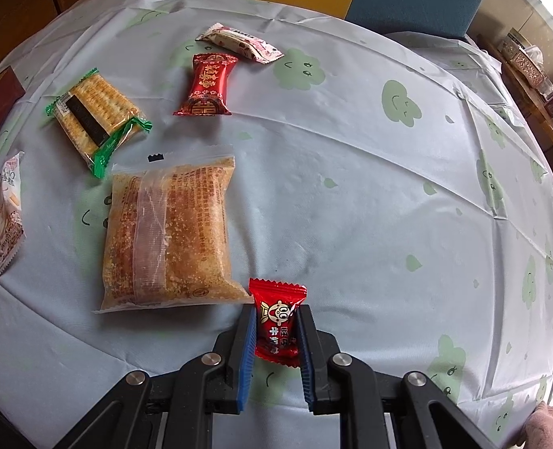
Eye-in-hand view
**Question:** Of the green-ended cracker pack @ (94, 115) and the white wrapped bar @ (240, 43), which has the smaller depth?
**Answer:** The green-ended cracker pack

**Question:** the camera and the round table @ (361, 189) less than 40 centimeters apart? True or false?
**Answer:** True

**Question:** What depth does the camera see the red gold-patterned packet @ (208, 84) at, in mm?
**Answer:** 146 millimeters

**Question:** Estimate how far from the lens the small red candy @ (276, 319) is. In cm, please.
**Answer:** 11.1 centimeters

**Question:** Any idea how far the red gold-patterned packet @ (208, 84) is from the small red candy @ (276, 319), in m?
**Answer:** 0.152 meters

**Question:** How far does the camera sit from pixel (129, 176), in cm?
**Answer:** 12.0 centimeters

